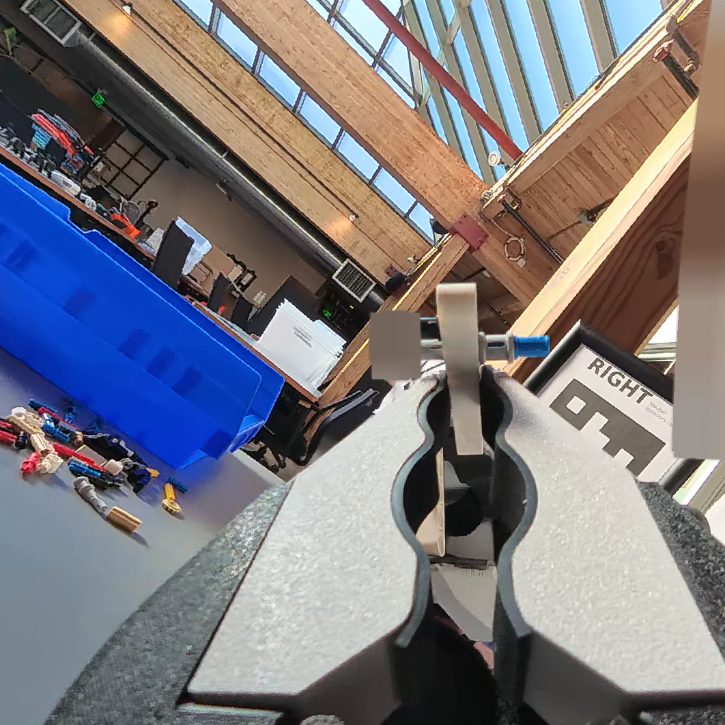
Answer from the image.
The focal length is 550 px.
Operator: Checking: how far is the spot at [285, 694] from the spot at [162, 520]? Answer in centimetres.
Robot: 33.1 centimetres
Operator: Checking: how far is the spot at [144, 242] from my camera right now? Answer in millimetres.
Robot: 5098 millimetres
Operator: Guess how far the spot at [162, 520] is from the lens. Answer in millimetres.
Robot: 366 millimetres
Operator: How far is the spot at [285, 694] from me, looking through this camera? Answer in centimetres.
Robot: 6.2 centimetres
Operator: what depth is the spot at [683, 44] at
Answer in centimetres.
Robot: 255.3 centimetres
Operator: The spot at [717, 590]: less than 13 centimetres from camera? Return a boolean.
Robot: true
